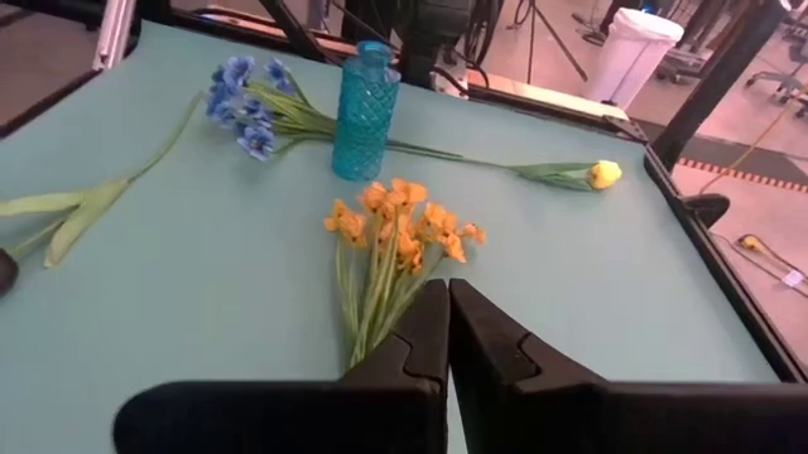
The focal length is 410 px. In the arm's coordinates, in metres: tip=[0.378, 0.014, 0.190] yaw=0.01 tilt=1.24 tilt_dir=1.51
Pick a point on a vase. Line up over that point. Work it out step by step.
Vase: at (371, 80)
Going straight down, the gripper lands: below the picture
Offset right in the picture ~ -0.035 m
Offset up in the picture ~ 0.299 m
Picture right, in the arm's axes = (cos(yaw), sin(yaw)) = (cos(0.01), sin(0.01)) = (1.000, 0.010)
Picture up, in the arm's axes = (-sin(yaw), cos(yaw)) = (-0.010, 1.000)
Move = offset right * picture right + offset up * picture up = -0.035 * (1.000, 0.010) + 0.299 * (-0.010, 1.000) = (-0.038, 0.299) m
Target = tip + move = (0.378, 0.014) + (-0.038, 0.299) = (0.340, 0.313) m
Length of the move = sqrt((-0.038)**2 + 0.299**2) = 0.301 m
Lined up before the move (within 0.02 m)? 0.301 >= 0.02, so no
